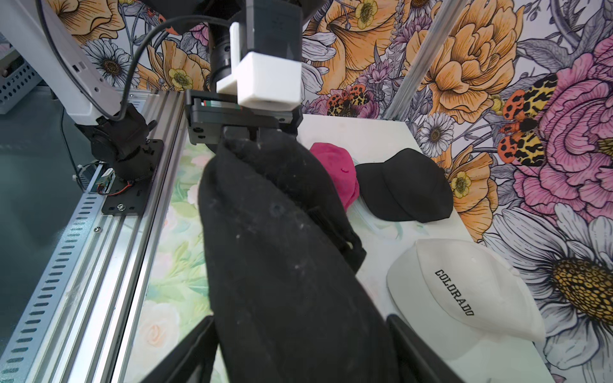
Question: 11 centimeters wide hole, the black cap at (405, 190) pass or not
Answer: No

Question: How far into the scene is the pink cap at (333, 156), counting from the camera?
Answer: Roughly 49.9 centimeters

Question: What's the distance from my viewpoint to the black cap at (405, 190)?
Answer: Roughly 51.7 centimeters

